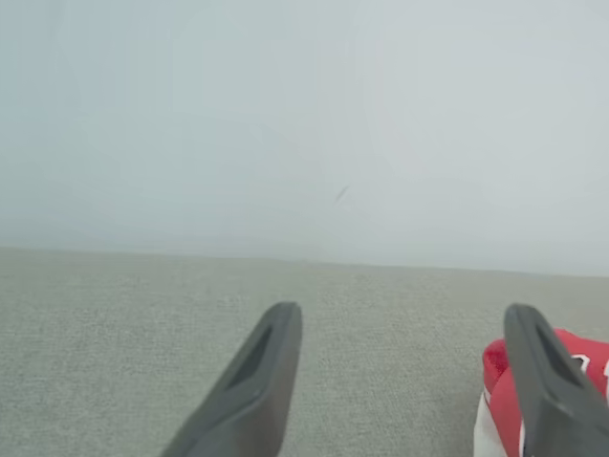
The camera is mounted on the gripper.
**The surface at (60,419) or the surface at (99,107): which one is nearer the camera?**
the surface at (60,419)

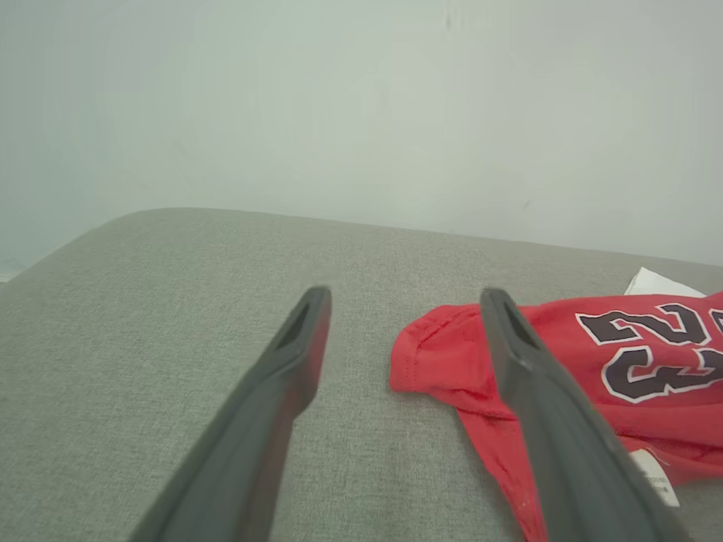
**The surface at (673,121) or the surface at (285,268): which one is nearer the camera?**
the surface at (285,268)

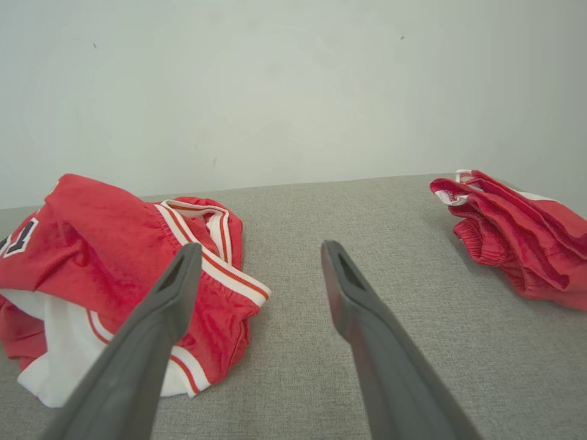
**The surface at (318,323) or the surface at (131,184): which one is nearer the camera?**
the surface at (318,323)

